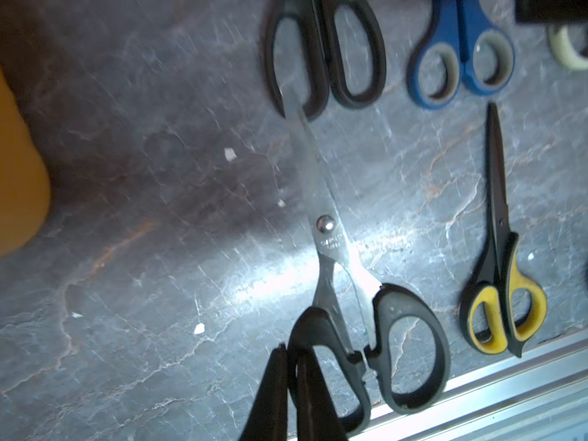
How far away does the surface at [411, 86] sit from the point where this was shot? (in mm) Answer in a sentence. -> The surface at [411, 86] lies at roughly 153 mm from the camera.
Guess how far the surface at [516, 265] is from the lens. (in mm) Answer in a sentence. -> Measured from the camera, the surface at [516, 265] is 182 mm away.
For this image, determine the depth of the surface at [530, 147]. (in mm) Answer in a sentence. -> Relative to the camera, the surface at [530, 147] sits at a depth of 174 mm.
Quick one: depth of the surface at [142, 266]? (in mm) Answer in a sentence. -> The photo places the surface at [142, 266] at a depth of 163 mm.
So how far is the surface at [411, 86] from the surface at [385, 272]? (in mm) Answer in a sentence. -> distance from the surface at [411, 86] to the surface at [385, 272] is roughly 117 mm
